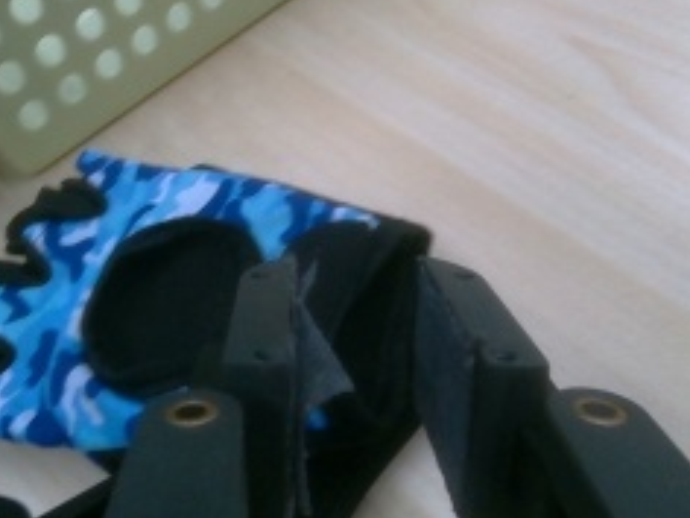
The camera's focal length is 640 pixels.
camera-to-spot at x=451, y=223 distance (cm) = 18.7
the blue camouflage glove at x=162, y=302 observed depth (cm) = 15.1
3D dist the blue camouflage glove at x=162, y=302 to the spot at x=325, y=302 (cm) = 4.1
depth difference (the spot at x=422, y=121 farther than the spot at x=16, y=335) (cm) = 5.8
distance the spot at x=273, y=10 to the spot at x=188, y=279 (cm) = 14.0
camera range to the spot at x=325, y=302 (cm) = 14.4
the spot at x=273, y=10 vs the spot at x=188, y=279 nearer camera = spot at x=188, y=279
